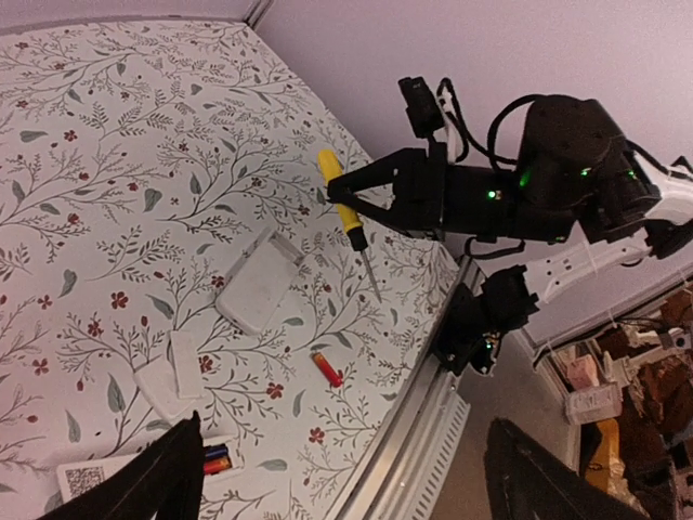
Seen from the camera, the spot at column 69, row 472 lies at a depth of 174 millimetres.
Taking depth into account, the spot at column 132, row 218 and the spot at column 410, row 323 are 390 millimetres apart.
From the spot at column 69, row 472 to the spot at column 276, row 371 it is 217 millimetres.
